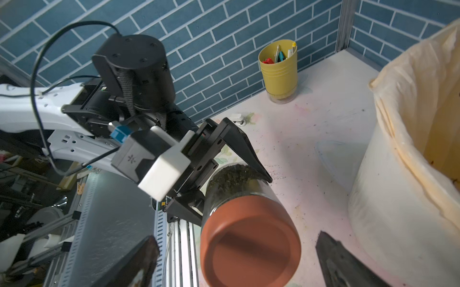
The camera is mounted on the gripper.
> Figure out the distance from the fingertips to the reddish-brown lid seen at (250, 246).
roughly 1.3 inches
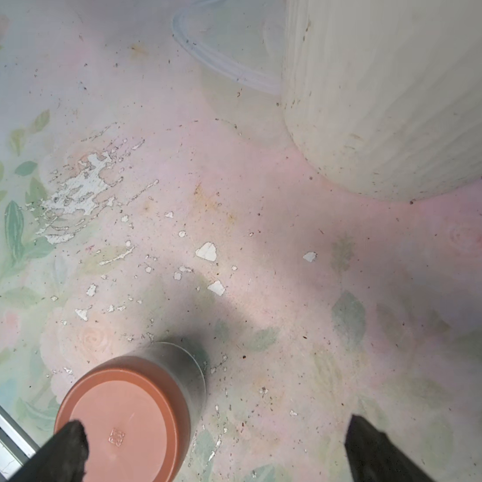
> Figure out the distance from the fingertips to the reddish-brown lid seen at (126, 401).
roughly 3.9 inches
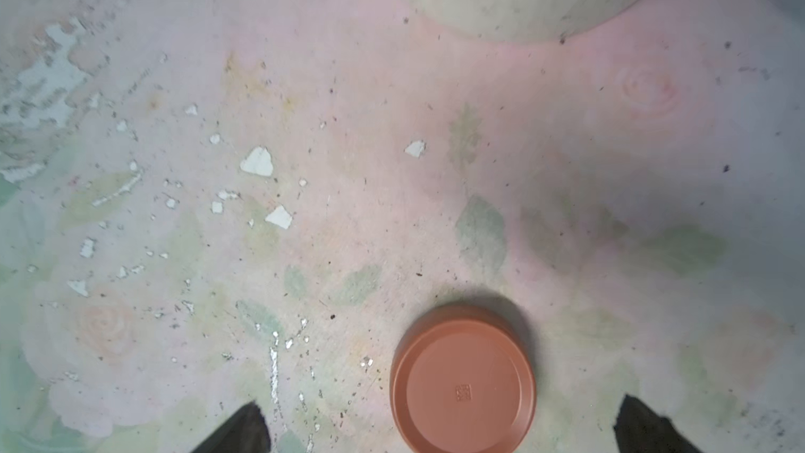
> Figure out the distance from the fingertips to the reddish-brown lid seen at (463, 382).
roughly 4.5 inches
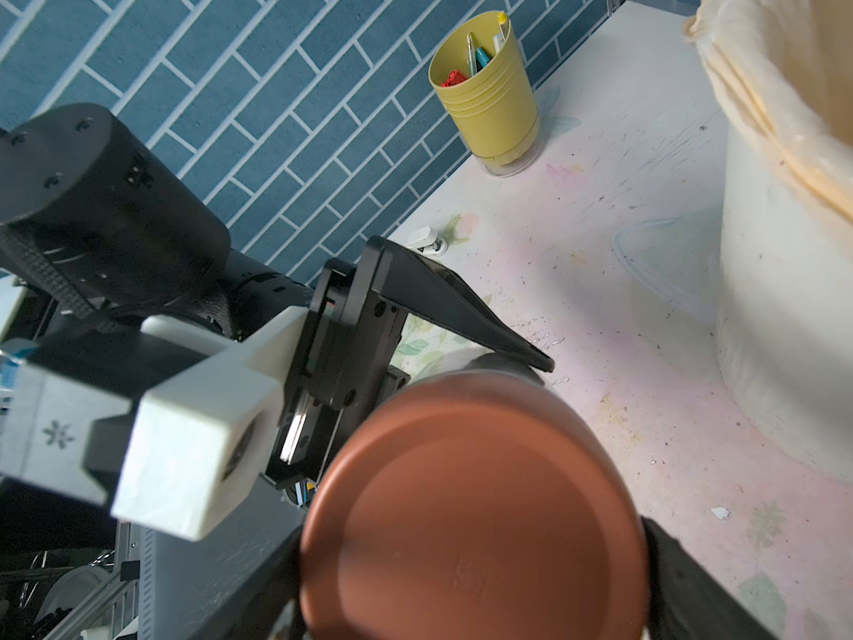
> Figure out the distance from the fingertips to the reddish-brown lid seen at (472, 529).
roughly 0.9 inches
